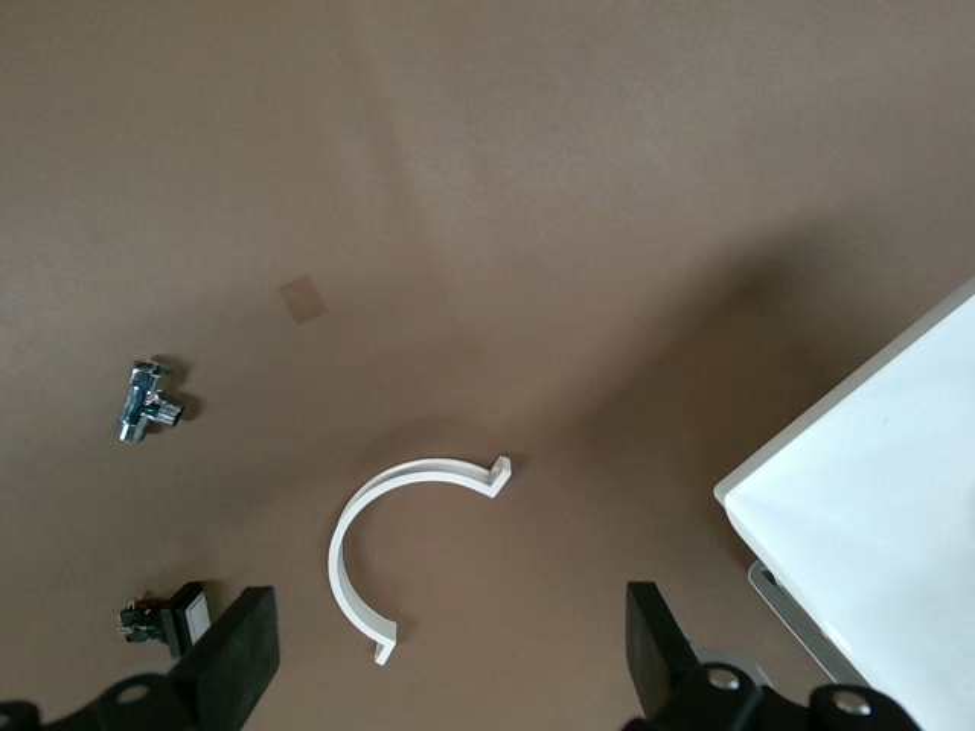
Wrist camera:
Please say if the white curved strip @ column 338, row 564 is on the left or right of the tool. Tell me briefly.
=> Confirmed: left.
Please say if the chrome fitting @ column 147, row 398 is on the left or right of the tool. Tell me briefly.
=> Confirmed: left.
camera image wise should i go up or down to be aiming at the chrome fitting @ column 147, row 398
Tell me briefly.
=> Up, in the image.
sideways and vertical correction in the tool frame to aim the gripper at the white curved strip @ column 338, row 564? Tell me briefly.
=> Shift 11cm to the left and 11cm down.
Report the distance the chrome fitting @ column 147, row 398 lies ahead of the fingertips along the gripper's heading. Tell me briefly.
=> 24cm.
